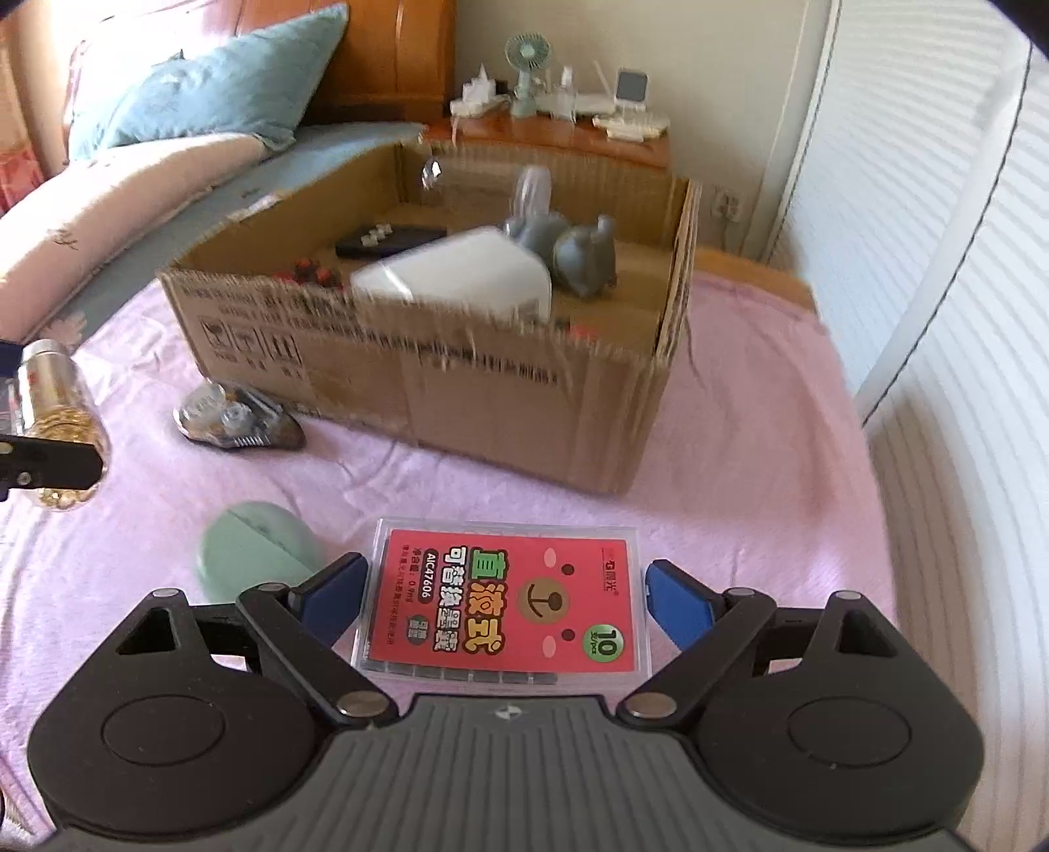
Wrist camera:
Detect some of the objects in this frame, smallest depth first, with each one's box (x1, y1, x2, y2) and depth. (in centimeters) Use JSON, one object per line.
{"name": "green round object", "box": [583, 624, 625, 663], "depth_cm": 12.0}
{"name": "green round object", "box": [197, 502, 325, 604], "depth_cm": 16.6}
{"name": "cardboard box", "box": [160, 144, 700, 493], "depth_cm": 17.5}
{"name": "white plastic container", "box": [351, 227, 552, 322], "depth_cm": 22.4}
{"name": "gray plush toy", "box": [504, 212, 616, 299], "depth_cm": 25.7}
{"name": "green desk fan", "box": [505, 33, 551, 118], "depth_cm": 78.4}

